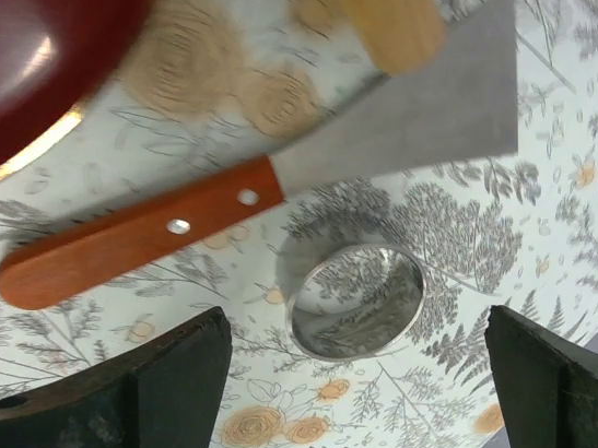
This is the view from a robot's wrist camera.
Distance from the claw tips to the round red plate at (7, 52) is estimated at 14 cm.
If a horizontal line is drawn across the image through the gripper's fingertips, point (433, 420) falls below it.
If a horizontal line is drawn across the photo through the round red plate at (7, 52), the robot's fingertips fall below it.
